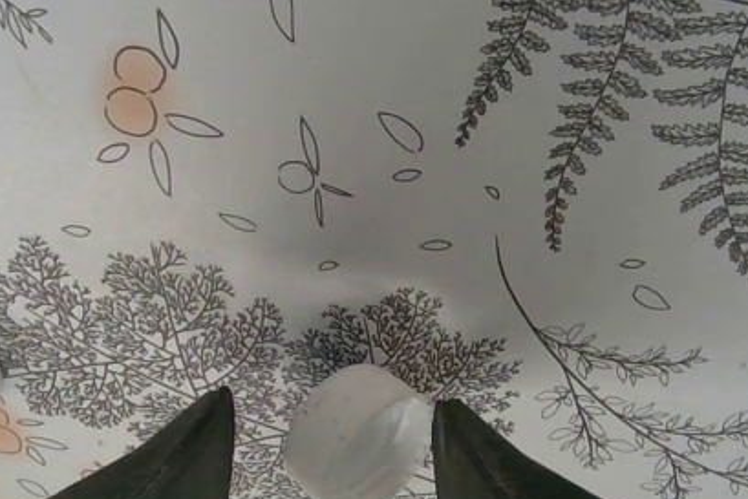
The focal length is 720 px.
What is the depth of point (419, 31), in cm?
11.6
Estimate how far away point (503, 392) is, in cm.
15.7
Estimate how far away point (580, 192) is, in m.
0.130
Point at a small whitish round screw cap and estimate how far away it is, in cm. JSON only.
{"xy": [357, 445], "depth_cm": 14.1}
